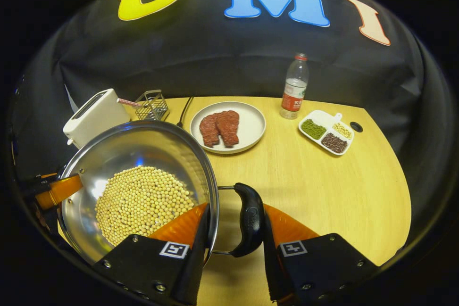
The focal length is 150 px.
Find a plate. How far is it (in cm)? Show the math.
Location: (252, 120)
Edges: (189, 127), (265, 127)
Apparent size = 265 - 189 = 76 px
Real size ≈ 20.6 cm
Depth = focal length × real size / apparent size = 150 × 20.6 / 76 = 40.7 cm
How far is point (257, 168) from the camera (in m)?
0.332
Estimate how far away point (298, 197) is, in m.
0.269
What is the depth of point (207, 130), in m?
0.394
